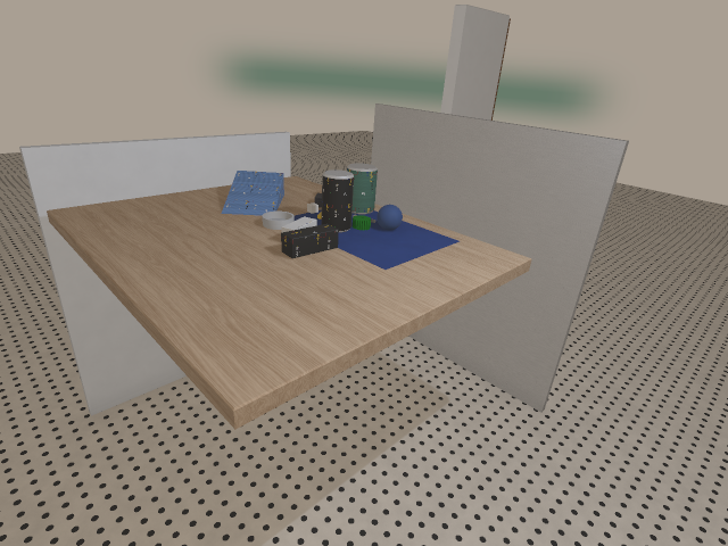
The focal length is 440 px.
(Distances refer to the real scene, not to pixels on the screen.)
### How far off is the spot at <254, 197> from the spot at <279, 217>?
approximately 12.1 cm

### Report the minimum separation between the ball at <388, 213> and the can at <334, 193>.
approximately 5.7 cm

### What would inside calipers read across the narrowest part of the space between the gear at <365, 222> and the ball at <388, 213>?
approximately 1.3 cm

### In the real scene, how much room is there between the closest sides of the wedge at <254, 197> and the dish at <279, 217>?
approximately 2.6 cm

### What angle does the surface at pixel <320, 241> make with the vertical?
approximately 0 deg

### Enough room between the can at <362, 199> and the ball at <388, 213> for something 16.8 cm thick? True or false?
false

